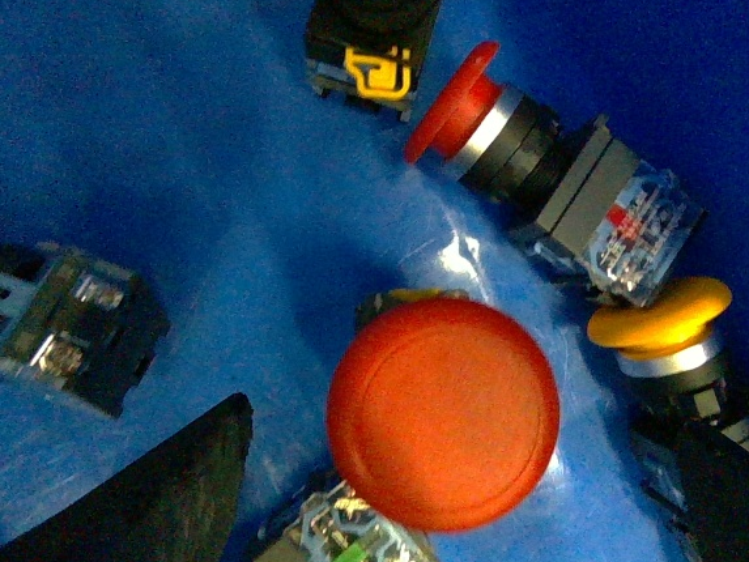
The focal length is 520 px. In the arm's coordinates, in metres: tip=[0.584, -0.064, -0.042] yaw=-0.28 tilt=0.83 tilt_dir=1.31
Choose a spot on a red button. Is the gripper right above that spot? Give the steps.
Red button: at (443, 411)
Spot straight below the gripper: (463, 416)
Error right in the image ≈ -0.005 m
Error up in the image ≈ -0.001 m
Image right, in the arm's axes = (cos(yaw), sin(yaw)) = (cos(-0.28), sin(-0.28)) = (0.961, -0.276)
Image up, in the arm's axes = (-sin(yaw), cos(yaw)) = (0.276, 0.961)
Move = error right × image right + error up × image up = -0.005 × (0.961, -0.276) + (-0.001) × (0.276, 0.961) = (-0.005, 0.000) m
Target = tip + move = (0.584, -0.064) + (-0.005, 0.000) = (0.579, -0.064) m
Length of the move = √((-0.005)² + 0.000²) = 0.005 m
Lined up (within 0.02 m)? 0.005 < 0.02, so yes
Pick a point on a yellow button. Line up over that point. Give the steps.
Yellow button: at (660, 314)
Spot straight below the gripper: (463, 416)
Error right in the image ≈ 0.053 m
Error up in the image ≈ 0.029 m
Image right, in the arm's axes = (cos(yaw), sin(yaw)) = (cos(-0.28), sin(-0.28)) = (0.961, -0.276)
Image up, in the arm's axes = (-sin(yaw), cos(yaw)) = (0.276, 0.961)
Move = error right × image right + error up × image up = 0.053 × (0.961, -0.276) + 0.029 × (0.276, 0.961) = (0.059, 0.013) m
Target = tip + move = (0.584, -0.064) + (0.059, 0.013) = (0.643, -0.051) m
Length of the move = √(0.059² + 0.013²) = 0.060 m
Already lined up (within 0.02 m)? 0.060 ≥ 0.02, so no
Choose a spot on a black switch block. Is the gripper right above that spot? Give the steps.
Black switch block: at (366, 46)
Spot straight below the gripper: (463, 416)
Error right in the image ≈ -0.023 m
Error up in the image ≈ 0.082 m
Image right, in the arm's axes = (cos(yaw), sin(yaw)) = (cos(-0.28), sin(-0.28)) = (0.961, -0.276)
Image up, in the arm's axes = (-sin(yaw), cos(yaw)) = (0.276, 0.961)
Move = error right × image right + error up × image up = -0.023 × (0.961, -0.276) + 0.082 × (0.276, 0.961) = (0.001, 0.085) m
Target = tip + move = (0.584, -0.064) + (0.001, 0.085) = (0.585, 0.021) m
Length of the move = √(0.001² + 0.085²) = 0.085 m
Lined up (within 0.02 m)? 0.085 ≥ 0.02, so no
